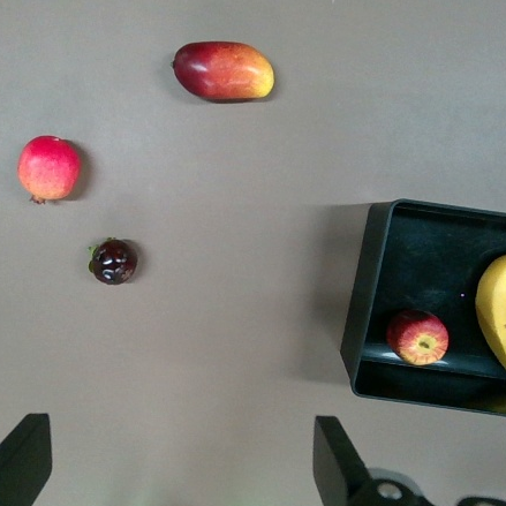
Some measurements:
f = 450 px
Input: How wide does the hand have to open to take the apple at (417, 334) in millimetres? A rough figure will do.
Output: I'd say 74 mm.
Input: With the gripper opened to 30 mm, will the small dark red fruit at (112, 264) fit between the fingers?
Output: no
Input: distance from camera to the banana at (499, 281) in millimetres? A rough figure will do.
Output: Maybe 572 mm.
